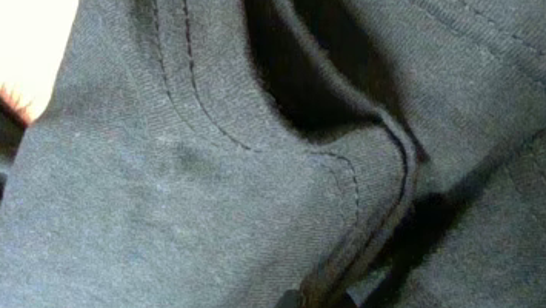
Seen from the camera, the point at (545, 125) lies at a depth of 9 centimetres.
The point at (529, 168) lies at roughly 9 centimetres from the camera.
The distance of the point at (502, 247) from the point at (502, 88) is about 3 centimetres.
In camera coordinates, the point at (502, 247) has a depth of 10 centimetres.
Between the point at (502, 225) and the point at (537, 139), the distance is 2 centimetres.
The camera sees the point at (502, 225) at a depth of 10 centimetres.
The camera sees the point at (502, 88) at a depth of 9 centimetres.
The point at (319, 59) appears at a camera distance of 11 centimetres.
